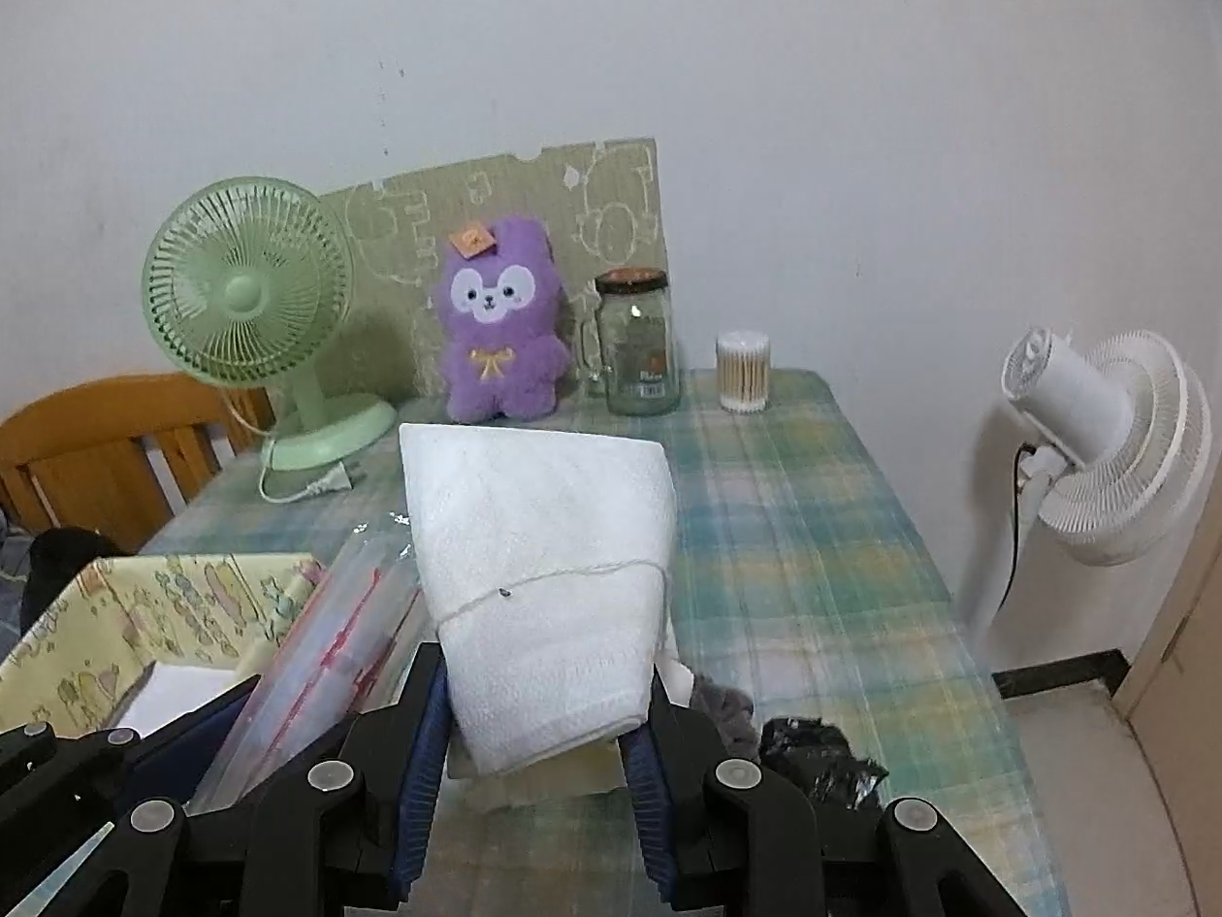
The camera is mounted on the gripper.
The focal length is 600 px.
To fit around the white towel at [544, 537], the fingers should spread 1.9 in.
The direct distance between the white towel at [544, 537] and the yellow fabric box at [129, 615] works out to 14.6 in.
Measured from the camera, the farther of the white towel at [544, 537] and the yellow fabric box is the yellow fabric box.
